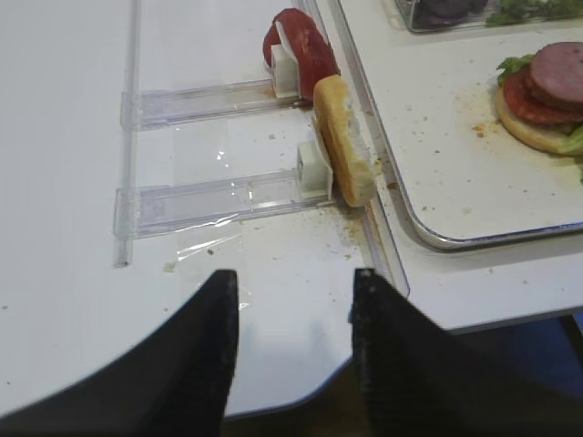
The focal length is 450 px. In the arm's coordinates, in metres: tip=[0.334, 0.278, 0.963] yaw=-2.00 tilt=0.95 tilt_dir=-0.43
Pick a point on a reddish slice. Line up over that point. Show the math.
Reddish slice: pixel (526, 108)
Where the gripper would land: (292, 399)
Error right in the image ≈ 0.177 m
Error up in the image ≈ 0.193 m
Image right, in the arm's axes = (cos(yaw), sin(yaw)) = (cos(-2.00), sin(-2.00)) = (-0.416, -0.909)
Image up, in the arm's axes = (-sin(yaw), cos(yaw)) = (0.909, -0.416)
Move = error right · image right + error up · image up = 0.177 · (-0.416, -0.909) + 0.193 · (0.909, -0.416) = (0.102, -0.241) m
Goal = tip + move = (0.334, 0.278) + (0.102, -0.241) = (0.436, 0.037) m
Distance to move = √(0.102² + (-0.241)²) = 0.262 m
Lined up to begin with (within 0.02 m)? 0.262 ≥ 0.02, so no
